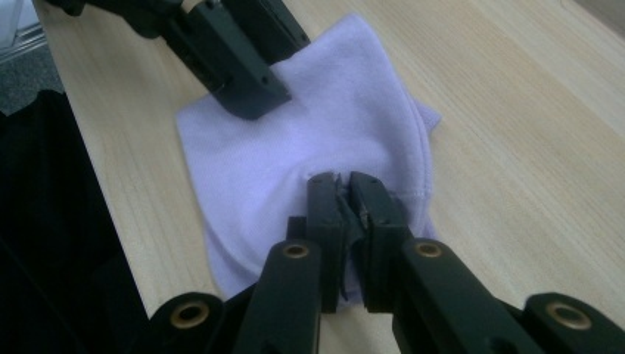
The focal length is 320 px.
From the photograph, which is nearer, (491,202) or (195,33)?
(195,33)

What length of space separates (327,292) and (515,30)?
15.8 centimetres

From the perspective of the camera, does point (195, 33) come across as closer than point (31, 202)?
Yes

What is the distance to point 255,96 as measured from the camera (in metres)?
0.112

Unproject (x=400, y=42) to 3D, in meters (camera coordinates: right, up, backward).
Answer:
(0.042, 0.064, -0.152)

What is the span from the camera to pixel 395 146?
0.305 ft

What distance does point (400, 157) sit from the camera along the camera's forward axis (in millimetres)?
92

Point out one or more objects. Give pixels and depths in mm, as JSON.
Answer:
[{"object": "cloth", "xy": [325, 126], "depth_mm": 105}]

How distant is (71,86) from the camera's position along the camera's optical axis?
144 mm

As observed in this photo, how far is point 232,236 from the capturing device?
9.9 cm

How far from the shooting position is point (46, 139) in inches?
8.91

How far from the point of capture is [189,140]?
130 mm

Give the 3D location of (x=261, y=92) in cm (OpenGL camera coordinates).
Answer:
(-1.8, 3.0, -11.2)

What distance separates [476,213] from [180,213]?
113mm

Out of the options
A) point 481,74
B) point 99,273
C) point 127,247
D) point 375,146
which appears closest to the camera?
point 375,146

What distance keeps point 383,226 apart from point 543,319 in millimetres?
30

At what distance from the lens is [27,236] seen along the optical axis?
0.649 feet

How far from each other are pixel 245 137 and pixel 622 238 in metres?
0.142
